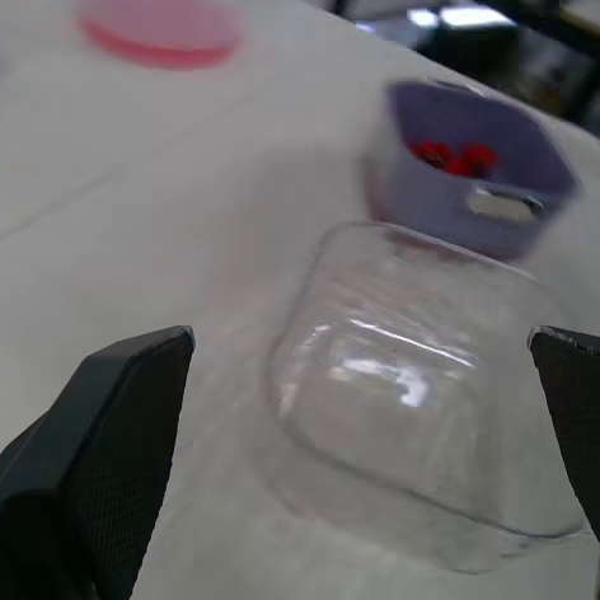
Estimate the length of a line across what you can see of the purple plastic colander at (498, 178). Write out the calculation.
Real size ≈ 13.6 cm
Edge pixels: (390, 142), (566, 202)
Size in the image = sqrt((566 - 390)^2 + (202 - 142)^2) = 186 px
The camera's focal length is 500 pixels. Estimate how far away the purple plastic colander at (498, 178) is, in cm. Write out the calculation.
Depth = focal length * real size / size in the image = 500 * 13.6 / 186 = 36.6 cm
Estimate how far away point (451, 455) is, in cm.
27.7
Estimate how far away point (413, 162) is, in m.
0.341
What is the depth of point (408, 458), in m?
0.269
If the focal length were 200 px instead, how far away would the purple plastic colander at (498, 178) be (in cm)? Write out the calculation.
Depth = focal length * real size / size in the image = 200 * 13.6 / 186 = 14.6 cm
